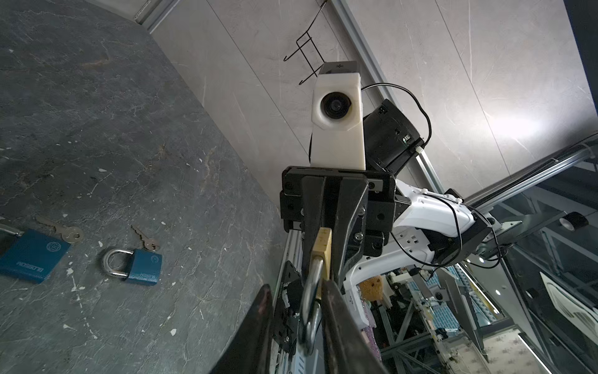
Prompt: Name the horizontal side of the key @ [71, 234], as seen in the picture, where the gripper is. Return JSON.
Response: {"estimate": "right"}

Prompt: Could you check whether the small blue padlock @ [144, 266] is right or left of the gripper in this image? Return JSON.
Response: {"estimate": "left"}

Prompt: Would the fingertips undershoot the level of the small blue padlock @ [144, 266] were the gripper moved 0.29 meters forward along its axis? Return JSON.
Response: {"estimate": false}

